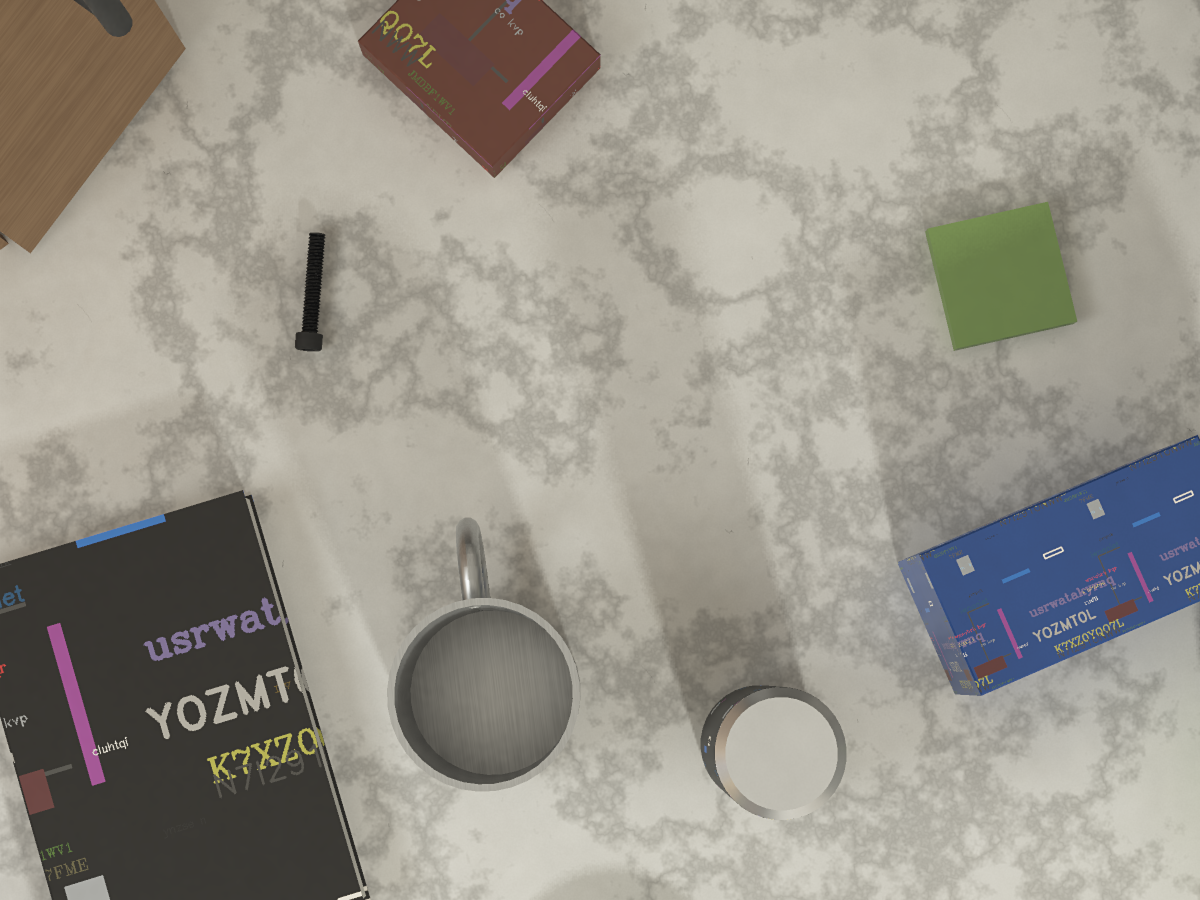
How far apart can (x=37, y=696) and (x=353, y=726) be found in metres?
0.141

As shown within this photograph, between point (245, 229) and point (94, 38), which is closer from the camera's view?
point (94, 38)

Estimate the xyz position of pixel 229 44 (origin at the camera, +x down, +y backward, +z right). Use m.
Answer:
(-0.188, -1.152, -0.172)

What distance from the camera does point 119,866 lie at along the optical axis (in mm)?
1089

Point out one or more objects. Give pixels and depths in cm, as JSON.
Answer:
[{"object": "tile", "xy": [1001, 276], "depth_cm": 113.5}]

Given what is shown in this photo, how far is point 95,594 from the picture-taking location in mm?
1100

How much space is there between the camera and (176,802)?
3.582 feet

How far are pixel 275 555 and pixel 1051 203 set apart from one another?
1.286 ft

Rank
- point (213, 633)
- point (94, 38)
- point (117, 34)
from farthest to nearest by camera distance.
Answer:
point (213, 633) > point (94, 38) > point (117, 34)

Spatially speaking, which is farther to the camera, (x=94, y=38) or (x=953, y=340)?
(x=953, y=340)

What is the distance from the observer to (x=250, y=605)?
1100mm

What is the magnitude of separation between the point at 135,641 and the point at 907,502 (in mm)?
353

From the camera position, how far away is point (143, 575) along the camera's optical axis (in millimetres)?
1101

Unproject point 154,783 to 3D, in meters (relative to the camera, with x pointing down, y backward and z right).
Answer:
(0.147, -1.092, -0.196)

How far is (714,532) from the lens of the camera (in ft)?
3.715

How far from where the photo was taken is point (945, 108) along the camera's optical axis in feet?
3.775

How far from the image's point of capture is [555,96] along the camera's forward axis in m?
1.122

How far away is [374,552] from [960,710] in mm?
276
